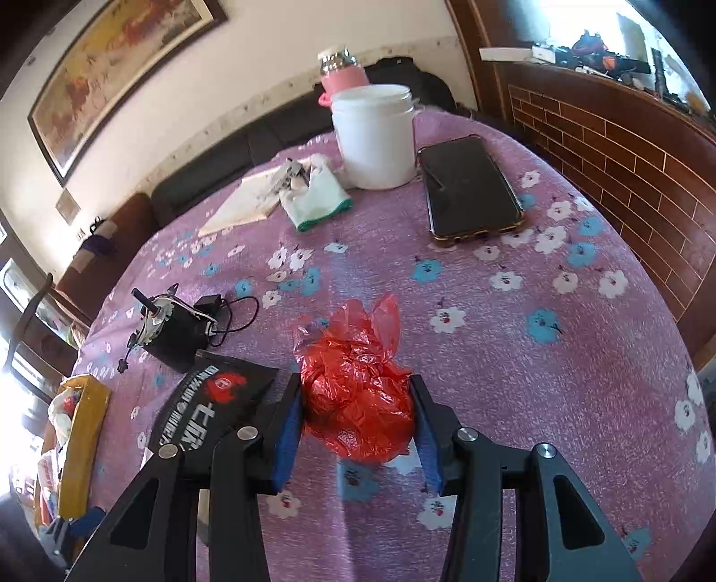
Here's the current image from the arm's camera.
closest to cam between the surface at column 210, row 95 and the surface at column 439, row 464? -> surface at column 439, row 464
closest to cam between the surface at column 352, row 498 and the surface at column 532, row 511? -> surface at column 532, row 511
closest to cam between the surface at column 267, row 527 and the surface at column 195, row 421? -> surface at column 267, row 527
